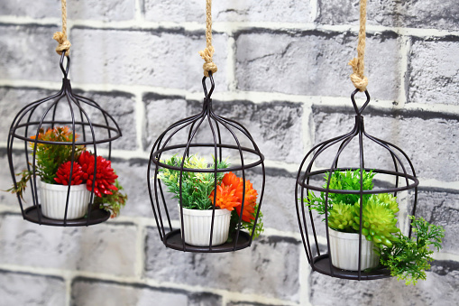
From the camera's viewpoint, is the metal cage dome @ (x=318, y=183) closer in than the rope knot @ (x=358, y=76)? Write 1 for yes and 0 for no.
0
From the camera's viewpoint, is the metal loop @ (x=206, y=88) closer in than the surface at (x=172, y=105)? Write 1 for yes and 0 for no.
1
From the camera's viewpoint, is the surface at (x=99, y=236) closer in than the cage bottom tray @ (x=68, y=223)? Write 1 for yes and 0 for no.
0
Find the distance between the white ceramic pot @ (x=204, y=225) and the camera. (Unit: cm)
94 centimeters
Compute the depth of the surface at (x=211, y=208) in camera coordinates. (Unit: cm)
94 centimeters
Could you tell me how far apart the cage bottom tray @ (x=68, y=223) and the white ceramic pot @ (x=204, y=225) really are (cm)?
19 centimeters
